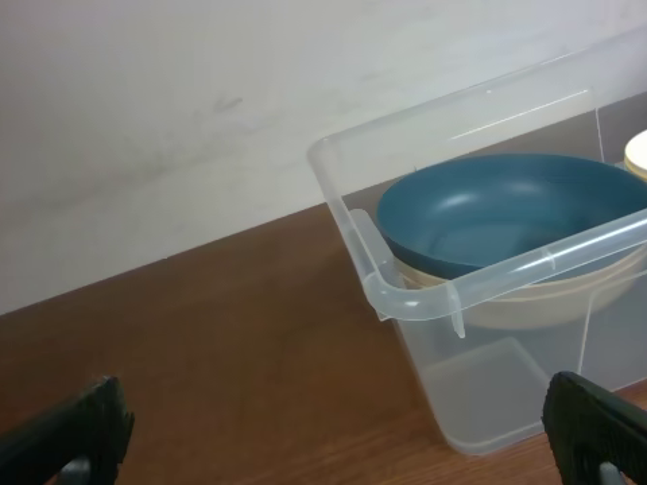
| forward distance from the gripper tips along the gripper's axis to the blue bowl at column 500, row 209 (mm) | 314 |
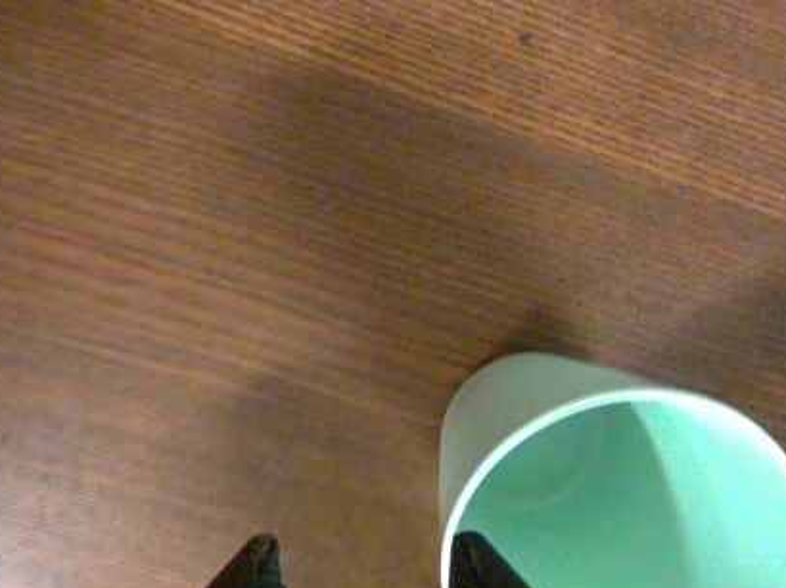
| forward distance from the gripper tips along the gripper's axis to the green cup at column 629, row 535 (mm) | 63 |
